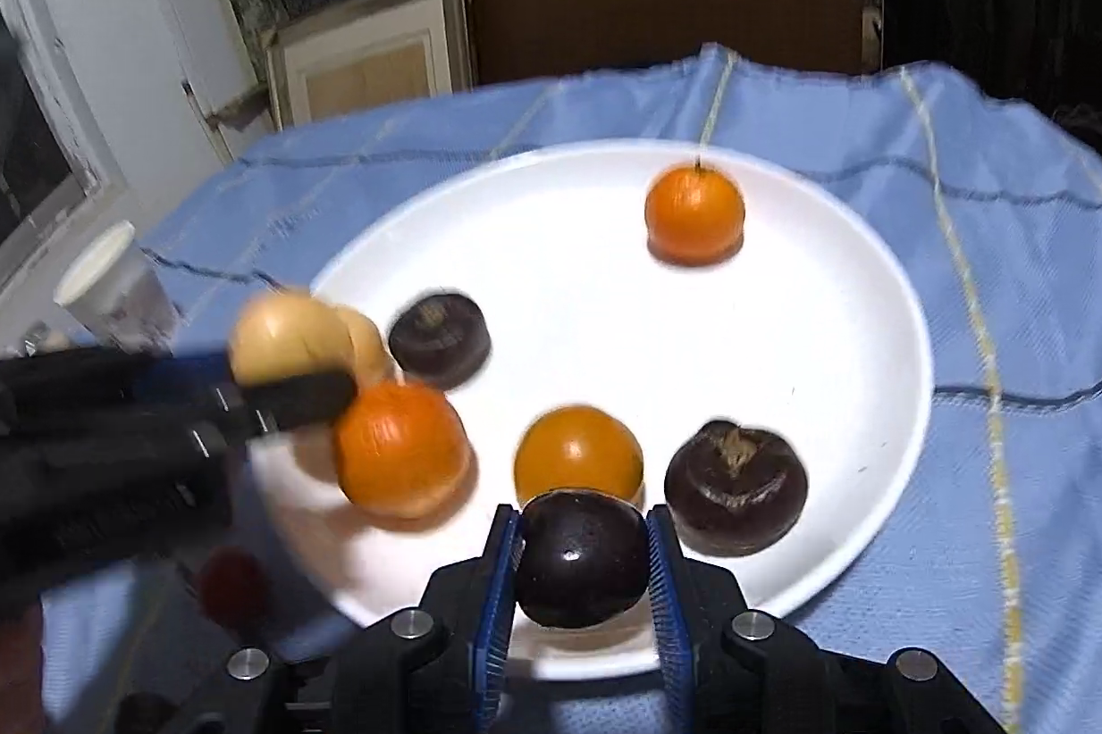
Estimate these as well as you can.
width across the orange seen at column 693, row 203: 4.3 centimeters
